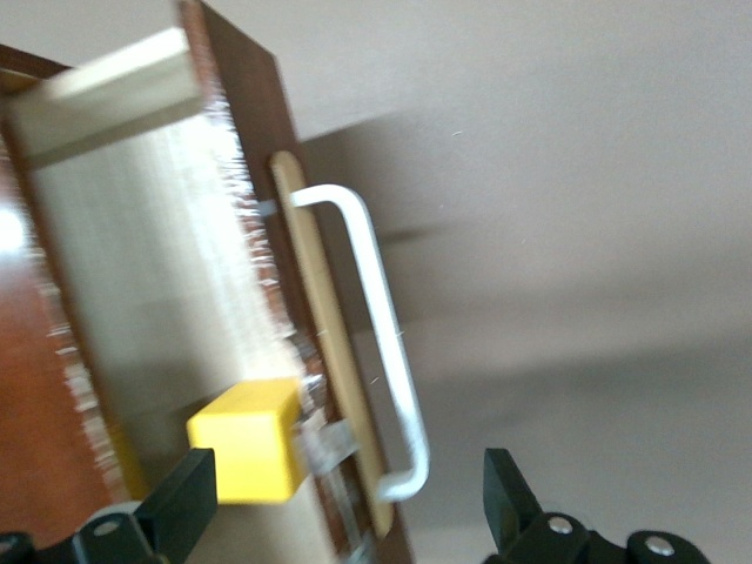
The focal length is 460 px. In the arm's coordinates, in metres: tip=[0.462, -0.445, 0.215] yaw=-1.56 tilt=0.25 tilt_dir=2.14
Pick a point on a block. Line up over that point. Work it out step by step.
Block: at (247, 423)
Spot straight below the gripper: (424, 304)
Offset right in the picture ≈ -0.053 m
Offset up in the picture ≈ -0.003 m
Picture right, in the arm's axes = (cos(yaw), sin(yaw)) = (cos(-1.56), sin(-1.56)) = (0.011, -1.000)
Picture up, in the arm's axes = (-sin(yaw), cos(yaw)) = (1.000, 0.011)
Move = offset right × picture right + offset up × picture up = -0.053 × (0.011, -1.000) + (-0.003) × (1.000, 0.011) = (-0.004, 0.053) m
Goal = tip + move = (0.462, -0.445) + (-0.004, 0.053) = (0.458, -0.392) m
Distance to move = √((-0.004)² + 0.053²) = 0.053 m
Already lined up (within 0.02 m)? 0.053 ≥ 0.02, so no
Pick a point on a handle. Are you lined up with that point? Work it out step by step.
Handle: at (397, 487)
Spot straight below the gripper: (424, 304)
Offset right in the picture ≈ 0.005 m (measured parallel to the ground, though from here the point appears left of the landing spot)
Offset up in the picture ≈ -0.059 m
Picture right, in the arm's axes = (cos(yaw), sin(yaw)) = (cos(-1.56), sin(-1.56)) = (0.011, -1.000)
Picture up, in the arm's axes = (-sin(yaw), cos(yaw)) = (1.000, 0.011)
Move = offset right × picture right + offset up × picture up = 0.005 × (0.011, -1.000) + (-0.059) × (1.000, 0.011) = (-0.059, -0.006) m
Goal = tip + move = (0.462, -0.445) + (-0.059, -0.006) = (0.403, -0.451) m
Distance to move = √((-0.059)² + (-0.006)²) = 0.059 m
Lined up (within 0.02 m)? 0.059 ≥ 0.02, so no
